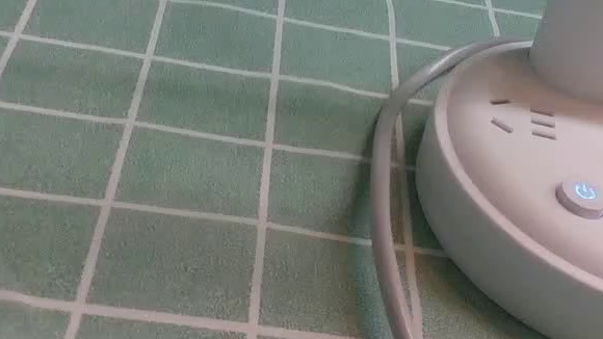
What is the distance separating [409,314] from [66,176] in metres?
0.12

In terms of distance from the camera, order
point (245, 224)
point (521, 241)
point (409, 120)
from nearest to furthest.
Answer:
point (521, 241)
point (245, 224)
point (409, 120)

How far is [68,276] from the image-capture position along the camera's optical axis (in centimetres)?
28.0

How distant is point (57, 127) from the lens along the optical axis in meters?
0.33

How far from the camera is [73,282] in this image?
279mm

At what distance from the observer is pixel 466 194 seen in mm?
291

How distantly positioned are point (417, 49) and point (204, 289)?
160mm

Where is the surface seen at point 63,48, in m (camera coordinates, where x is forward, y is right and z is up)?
(0.359, -0.090, 0.046)

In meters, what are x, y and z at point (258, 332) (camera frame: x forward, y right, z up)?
(0.274, -0.012, -0.047)

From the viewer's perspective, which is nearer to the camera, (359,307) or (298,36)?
(359,307)

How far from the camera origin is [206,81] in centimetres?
35.6

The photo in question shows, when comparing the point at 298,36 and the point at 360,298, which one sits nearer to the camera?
the point at 360,298

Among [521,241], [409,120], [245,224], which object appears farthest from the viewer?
[409,120]

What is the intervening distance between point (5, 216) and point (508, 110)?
0.17 m

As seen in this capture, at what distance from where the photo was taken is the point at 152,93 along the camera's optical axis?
0.35 metres

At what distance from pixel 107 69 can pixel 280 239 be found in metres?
0.10

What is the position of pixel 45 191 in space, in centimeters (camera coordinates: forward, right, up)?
(30.4, -8.1, -0.7)

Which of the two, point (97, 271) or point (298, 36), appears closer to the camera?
point (97, 271)

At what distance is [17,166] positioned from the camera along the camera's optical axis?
310 mm

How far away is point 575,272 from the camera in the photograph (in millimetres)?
271

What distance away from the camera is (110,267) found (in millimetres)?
285

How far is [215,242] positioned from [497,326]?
0.09 meters
